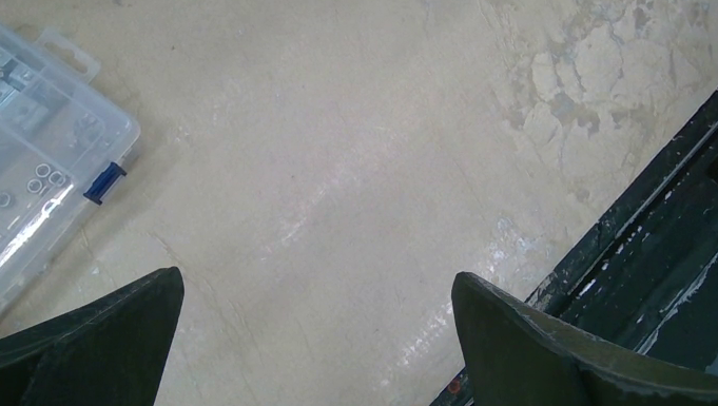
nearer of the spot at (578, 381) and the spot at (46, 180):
the spot at (578, 381)
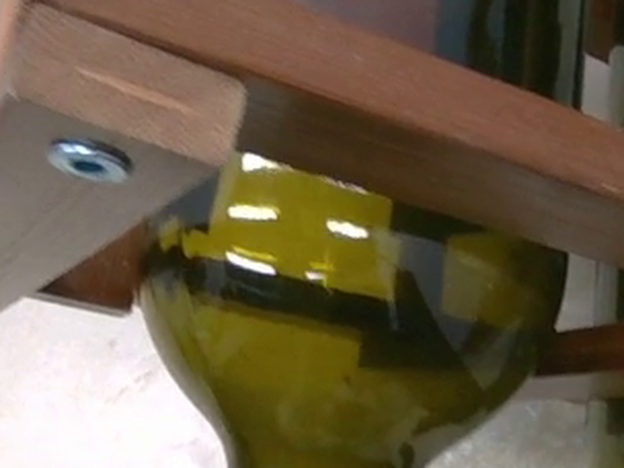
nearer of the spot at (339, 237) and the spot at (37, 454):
the spot at (339, 237)
